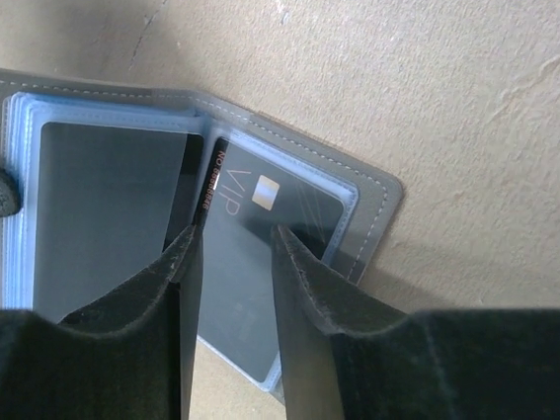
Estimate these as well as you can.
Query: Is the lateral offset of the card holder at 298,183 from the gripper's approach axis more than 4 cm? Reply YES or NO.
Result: NO
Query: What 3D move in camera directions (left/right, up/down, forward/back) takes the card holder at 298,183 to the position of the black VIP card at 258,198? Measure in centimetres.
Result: Left 1.3 cm, down 0.5 cm, forward 1.1 cm
